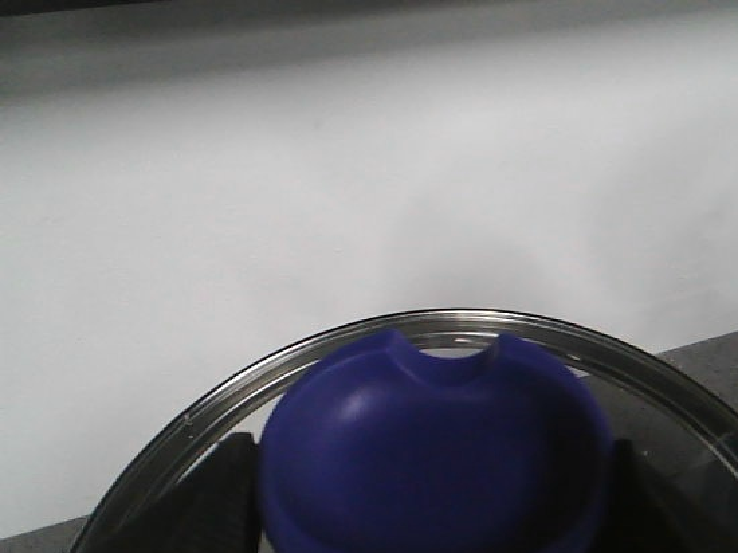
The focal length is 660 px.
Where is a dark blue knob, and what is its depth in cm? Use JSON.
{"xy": [434, 486], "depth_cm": 11.6}
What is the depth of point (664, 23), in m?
0.368
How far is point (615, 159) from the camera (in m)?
0.407
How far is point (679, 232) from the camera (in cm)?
46.4
